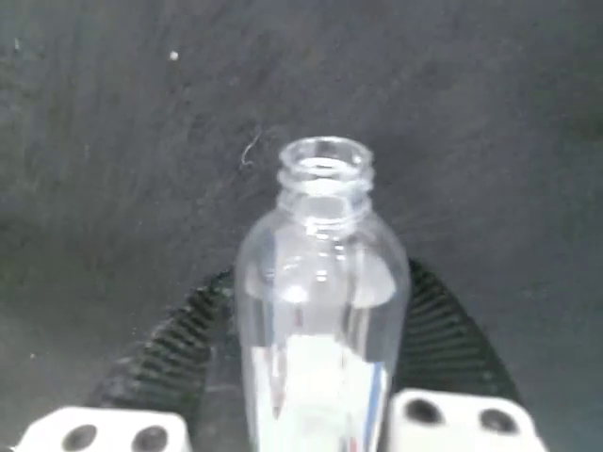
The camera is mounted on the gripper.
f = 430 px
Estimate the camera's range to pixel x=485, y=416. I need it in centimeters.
Looks like 7.7 centimeters.
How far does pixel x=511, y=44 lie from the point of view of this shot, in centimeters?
Roughly 10.9 centimeters from the viewpoint.
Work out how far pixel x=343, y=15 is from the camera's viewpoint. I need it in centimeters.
10.5 centimeters or so.
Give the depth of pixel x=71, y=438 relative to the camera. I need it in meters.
Approximately 0.074 meters.
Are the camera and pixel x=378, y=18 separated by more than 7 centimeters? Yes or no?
Yes
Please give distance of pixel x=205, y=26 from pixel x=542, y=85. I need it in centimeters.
Roughly 8.8 centimeters in a straight line.
